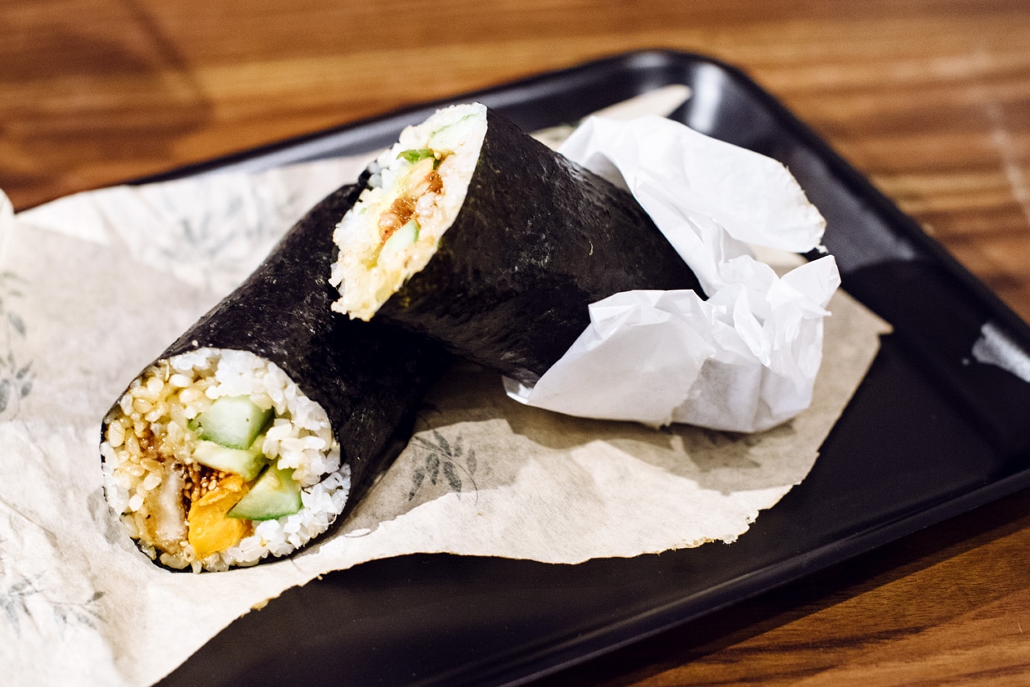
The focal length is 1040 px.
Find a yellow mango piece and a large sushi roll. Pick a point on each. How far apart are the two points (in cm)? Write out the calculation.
Yellow mango piece: pixel (215, 518), depth ≈ 21.2 cm
Large sushi roll: pixel (264, 415), depth ≈ 21.5 cm
Gap in the image plane ≈ 2.3 cm
Depth gap = 21.5 - 21.2 = 0.3 cm
Distance = √(gap in the image plane² + depth gap²) = √(2.3² + 0.3²) = 2.3 cm
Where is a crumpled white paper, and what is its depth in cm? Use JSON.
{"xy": [688, 330], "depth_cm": 22.9}
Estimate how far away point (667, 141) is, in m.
0.250
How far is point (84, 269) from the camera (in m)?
0.272
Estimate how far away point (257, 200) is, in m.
0.295
